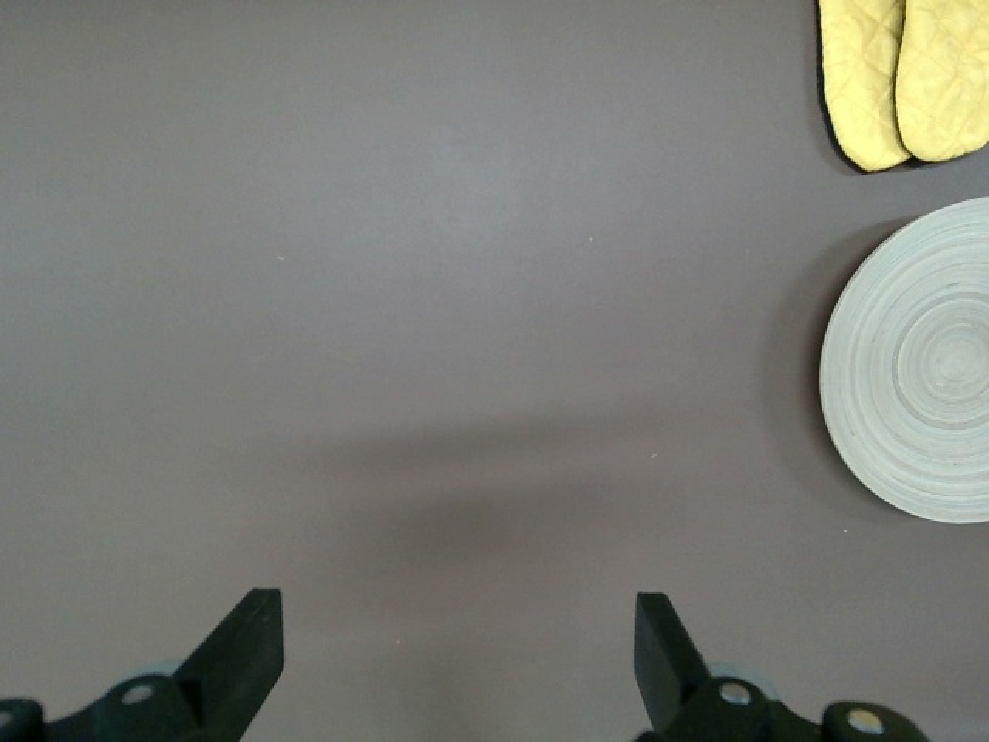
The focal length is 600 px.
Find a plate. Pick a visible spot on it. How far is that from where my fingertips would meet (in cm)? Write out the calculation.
Where the fingertips would meet: pixel (461, 604), depth ≈ 16.4 cm
Plate: pixel (904, 356), depth ≈ 54.2 cm
Ahead = object depth − fingertip depth = 54.2 − 16.4 = 37.8 cm
Right of the fingertips ≈ 38.1 cm
Down from the fingertips ≈ -8.2 cm
Total distance = √(ahead² + right² + down²) = √(37.8² + 38.1² + (-8.2)²) = 54.3 cm
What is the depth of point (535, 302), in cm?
54.6
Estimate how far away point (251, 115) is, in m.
0.52
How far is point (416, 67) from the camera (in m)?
0.52
